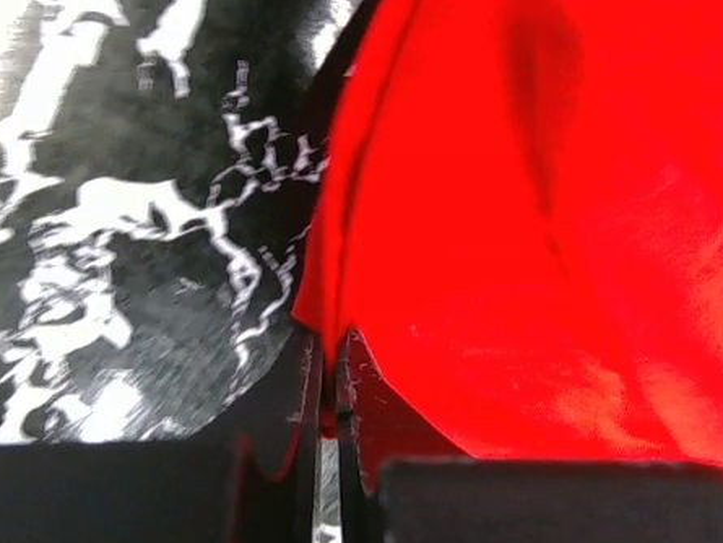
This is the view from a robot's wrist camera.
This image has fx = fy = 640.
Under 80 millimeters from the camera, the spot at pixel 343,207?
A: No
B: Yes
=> A
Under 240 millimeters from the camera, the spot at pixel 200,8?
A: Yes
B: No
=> A
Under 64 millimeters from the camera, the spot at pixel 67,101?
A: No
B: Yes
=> A
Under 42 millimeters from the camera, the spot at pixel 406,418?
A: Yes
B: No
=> B
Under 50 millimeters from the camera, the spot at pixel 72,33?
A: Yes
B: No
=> B
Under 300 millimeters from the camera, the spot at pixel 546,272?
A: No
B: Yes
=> B
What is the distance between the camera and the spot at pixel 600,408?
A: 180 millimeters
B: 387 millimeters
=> A
